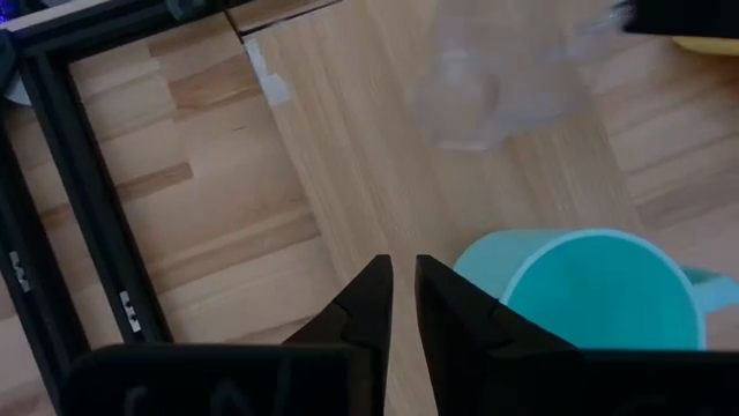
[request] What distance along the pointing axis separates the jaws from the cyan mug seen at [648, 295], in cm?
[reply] roughly 4.5 cm
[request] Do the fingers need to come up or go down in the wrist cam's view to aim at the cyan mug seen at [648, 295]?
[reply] down
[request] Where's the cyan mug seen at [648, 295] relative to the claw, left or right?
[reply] right
